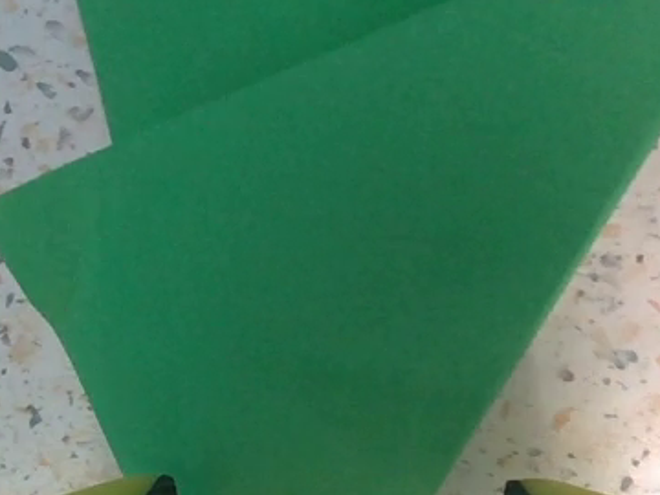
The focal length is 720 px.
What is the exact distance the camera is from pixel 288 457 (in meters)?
0.11

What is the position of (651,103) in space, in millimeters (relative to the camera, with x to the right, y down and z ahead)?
(48, -22, 107)

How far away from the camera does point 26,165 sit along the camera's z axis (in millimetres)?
122

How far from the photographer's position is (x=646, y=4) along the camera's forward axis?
0.351 feet

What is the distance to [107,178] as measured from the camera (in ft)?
0.39

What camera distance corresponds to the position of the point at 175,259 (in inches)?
4.58

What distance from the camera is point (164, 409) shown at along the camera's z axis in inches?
4.59

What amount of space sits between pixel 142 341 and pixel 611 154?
0.08 m

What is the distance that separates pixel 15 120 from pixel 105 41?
0.02m

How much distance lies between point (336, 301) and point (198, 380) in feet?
0.09

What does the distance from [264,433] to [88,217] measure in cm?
4.6

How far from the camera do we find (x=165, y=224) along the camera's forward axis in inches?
4.58

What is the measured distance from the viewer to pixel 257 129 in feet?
0.38

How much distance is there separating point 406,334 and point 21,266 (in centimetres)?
6.6

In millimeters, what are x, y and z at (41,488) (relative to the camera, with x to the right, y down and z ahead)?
(-49, 41, 121)

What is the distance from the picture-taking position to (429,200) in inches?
4.36

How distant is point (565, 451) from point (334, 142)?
5.9cm

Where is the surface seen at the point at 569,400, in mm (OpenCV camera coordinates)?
(36, 23, 108)
